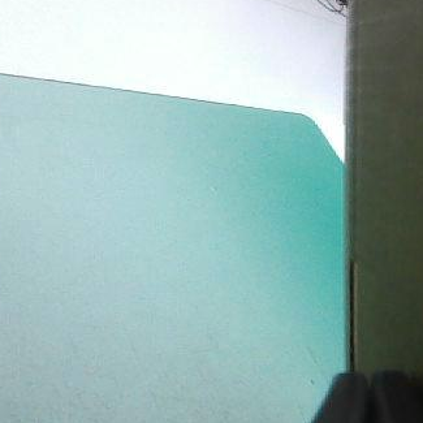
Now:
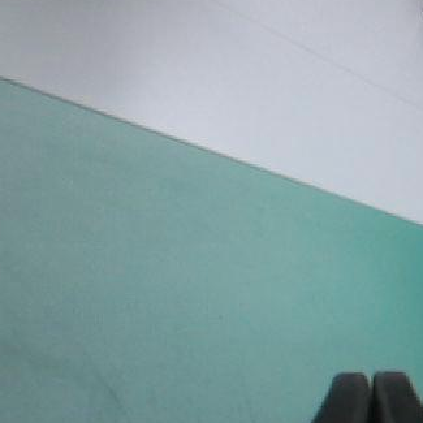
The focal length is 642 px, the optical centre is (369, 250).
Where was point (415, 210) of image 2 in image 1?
[161, 81]
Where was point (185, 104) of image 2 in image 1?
out of view
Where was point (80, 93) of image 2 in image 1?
out of view
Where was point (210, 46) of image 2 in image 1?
out of view
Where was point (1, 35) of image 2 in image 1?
out of view
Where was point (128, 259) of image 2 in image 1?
out of view
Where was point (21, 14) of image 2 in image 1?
out of view
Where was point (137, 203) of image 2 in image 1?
out of view
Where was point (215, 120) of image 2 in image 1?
out of view
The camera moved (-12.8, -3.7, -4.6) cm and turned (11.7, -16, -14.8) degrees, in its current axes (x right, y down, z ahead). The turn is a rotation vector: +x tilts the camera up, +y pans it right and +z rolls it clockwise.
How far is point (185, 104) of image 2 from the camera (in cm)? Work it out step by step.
Same point in image 1: out of view, so can't triangulate
Depth ≈ 179.9 cm
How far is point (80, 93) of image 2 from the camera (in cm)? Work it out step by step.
Same point in image 1: out of view, so can't triangulate
Depth ≈ 157.0 cm
